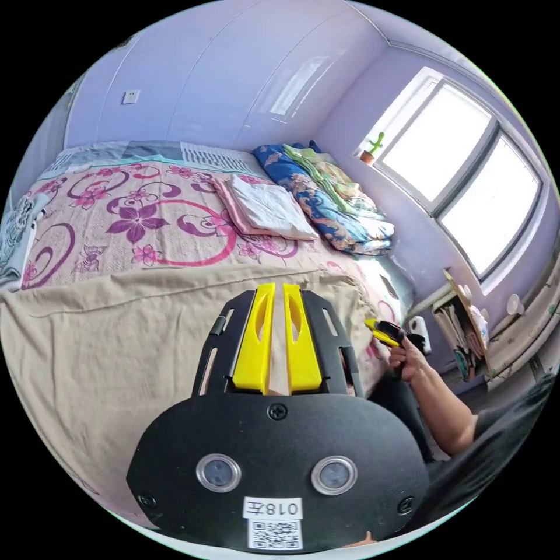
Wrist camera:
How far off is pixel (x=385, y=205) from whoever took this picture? Estimated at 120.8 cm.
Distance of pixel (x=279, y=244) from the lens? Estimated at 63.3 cm.
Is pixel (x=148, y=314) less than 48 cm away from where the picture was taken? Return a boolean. true
